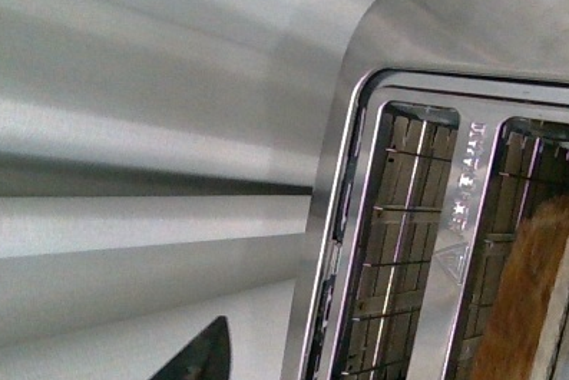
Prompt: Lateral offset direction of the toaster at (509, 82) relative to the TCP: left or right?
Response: It's right for the toaster at (509, 82).

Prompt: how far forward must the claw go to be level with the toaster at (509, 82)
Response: Estimated 10.9 cm.

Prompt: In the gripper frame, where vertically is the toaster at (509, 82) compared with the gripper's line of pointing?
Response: Offset is 0.9 cm up.

